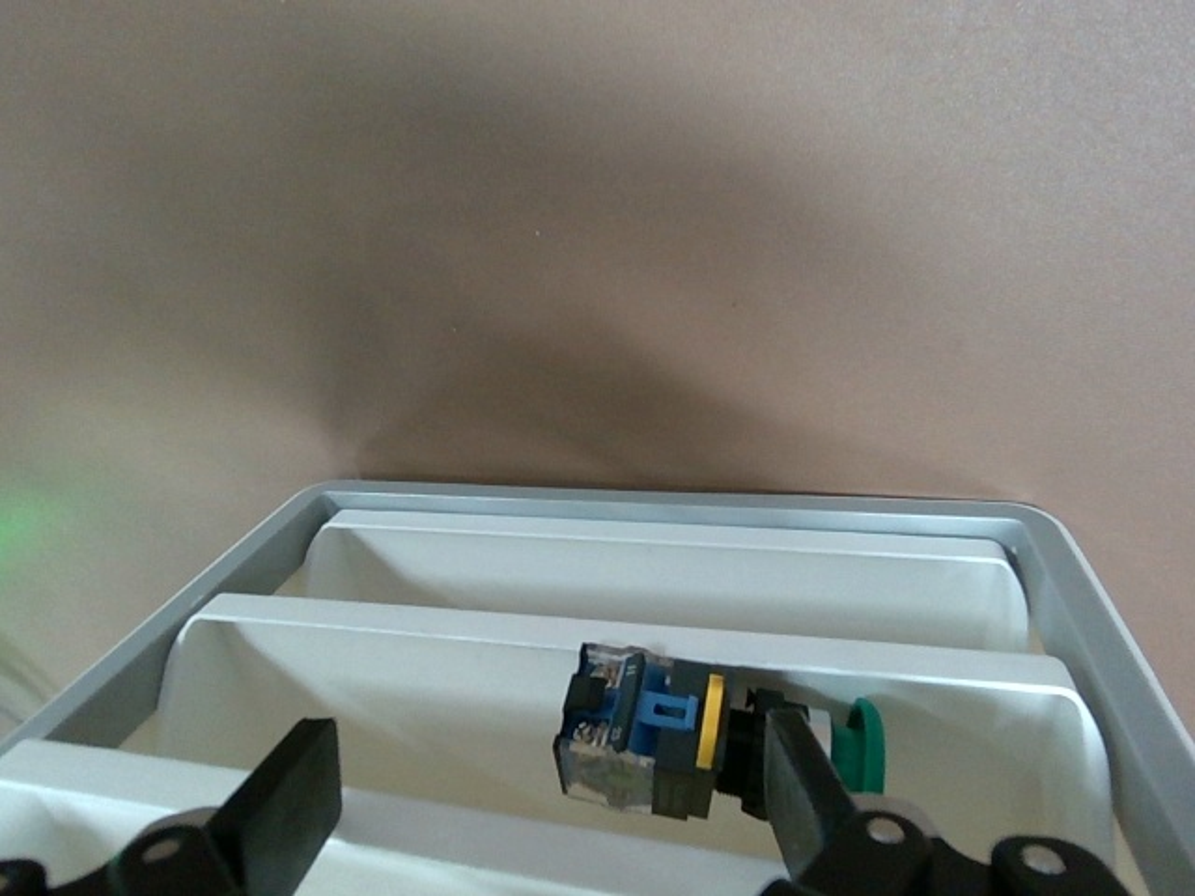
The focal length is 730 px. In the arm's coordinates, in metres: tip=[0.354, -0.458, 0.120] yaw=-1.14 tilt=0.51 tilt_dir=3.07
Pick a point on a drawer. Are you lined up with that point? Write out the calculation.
Drawer: at (374, 626)
Spot straight below the gripper: (558, 729)
Error right in the picture ≈ -0.068 m
Error up in the picture ≈ -0.013 m (measured in the arm's xy plane; from this camera angle, the point appears above the landing spot)
Picture right, in the arm's axes = (cos(yaw), sin(yaw)) = (cos(-1.14), sin(-1.14)) = (0.418, -0.909)
Picture up, in the arm's axes = (-sin(yaw), cos(yaw)) = (0.909, 0.418)
Move = error right × picture right + error up × picture up = -0.068 × (0.418, -0.909) + (-0.013) × (0.909, 0.418) = (-0.040, 0.056) m
New position = tip + move = (0.354, -0.458) + (-0.040, 0.056) = (0.314, -0.402) m
Distance to move = √((-0.040)² + 0.056²) = 0.069 m
Lined up (within 0.02 m)? 0.069 ≥ 0.02, so no
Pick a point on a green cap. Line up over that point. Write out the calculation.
Green cap: at (861, 747)
Spot straight below the gripper: (558, 729)
Error right in the picture ≈ 0.068 m
Error up in the picture ≈ -0.009 m
Picture right, in the arm's axes = (cos(yaw), sin(yaw)) = (cos(-1.14), sin(-1.14)) = (0.418, -0.909)
Picture up, in the arm's axes = (-sin(yaw), cos(yaw)) = (0.909, 0.418)
Move = error right × picture right + error up × picture up = 0.068 × (0.418, -0.909) + (-0.009) × (0.909, 0.418) = (0.020, -0.066) m
New position = tip + move = (0.354, -0.458) + (0.020, -0.066) = (0.374, -0.524) m
Distance to move = √(0.020² + (-0.066)²) = 0.069 m
Lined up before the move (within 0.02 m)? 0.069 ≥ 0.02, so no
